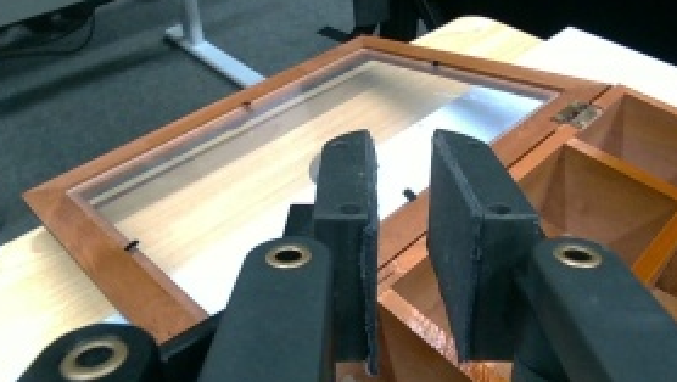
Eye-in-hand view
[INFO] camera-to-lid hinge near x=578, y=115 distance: 265mm
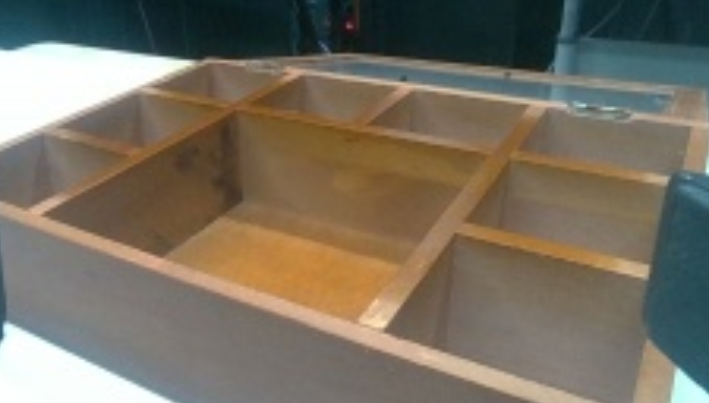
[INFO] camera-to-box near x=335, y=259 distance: 303mm
